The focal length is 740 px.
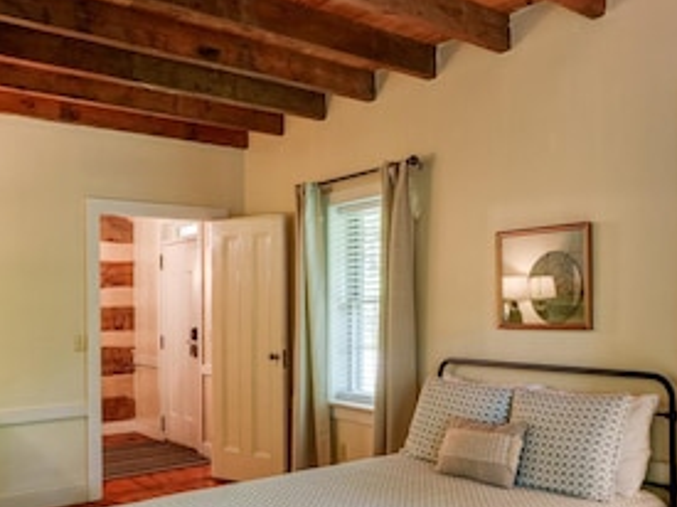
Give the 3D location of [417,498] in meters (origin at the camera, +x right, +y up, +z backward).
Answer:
(0.31, -0.94, -2.79)

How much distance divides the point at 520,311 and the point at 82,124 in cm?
349

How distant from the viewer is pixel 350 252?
496 centimetres

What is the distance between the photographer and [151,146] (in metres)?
5.86

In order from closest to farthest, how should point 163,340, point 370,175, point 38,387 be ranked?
point 370,175
point 38,387
point 163,340

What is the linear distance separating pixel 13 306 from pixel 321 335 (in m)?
2.04

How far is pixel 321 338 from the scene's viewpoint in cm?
490

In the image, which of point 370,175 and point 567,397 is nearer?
point 567,397

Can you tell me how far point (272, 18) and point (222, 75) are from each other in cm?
107

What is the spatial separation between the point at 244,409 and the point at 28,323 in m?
1.51

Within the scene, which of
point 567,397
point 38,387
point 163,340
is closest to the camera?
point 567,397

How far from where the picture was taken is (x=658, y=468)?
2812 millimetres

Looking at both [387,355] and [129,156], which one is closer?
[387,355]

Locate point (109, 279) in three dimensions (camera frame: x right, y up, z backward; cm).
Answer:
(-225, -29, -821)

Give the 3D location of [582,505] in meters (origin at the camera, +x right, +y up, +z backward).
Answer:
(0.90, -0.93, -2.57)

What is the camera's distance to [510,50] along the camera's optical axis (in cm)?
368

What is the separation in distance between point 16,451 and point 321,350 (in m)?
2.12

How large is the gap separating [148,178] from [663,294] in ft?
13.3

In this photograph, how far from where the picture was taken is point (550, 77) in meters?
3.45

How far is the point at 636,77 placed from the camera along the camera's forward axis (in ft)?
9.95

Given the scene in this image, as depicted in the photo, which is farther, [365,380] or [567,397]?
[365,380]

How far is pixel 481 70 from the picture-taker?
387 centimetres

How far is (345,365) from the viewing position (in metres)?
4.94
